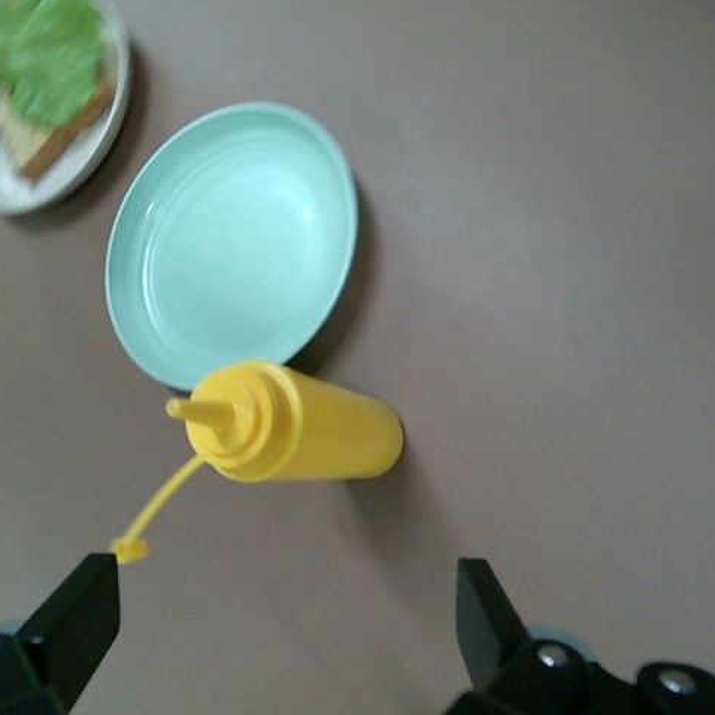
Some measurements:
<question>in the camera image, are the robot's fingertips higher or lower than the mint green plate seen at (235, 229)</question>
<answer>lower</answer>
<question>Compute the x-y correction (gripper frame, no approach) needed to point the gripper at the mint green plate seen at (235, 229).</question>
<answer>5.4 centimetres to the left, 12.2 centimetres up</answer>
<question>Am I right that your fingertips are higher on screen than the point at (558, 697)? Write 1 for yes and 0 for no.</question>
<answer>1</answer>
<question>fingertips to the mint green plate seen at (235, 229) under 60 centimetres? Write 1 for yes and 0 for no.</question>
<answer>1</answer>
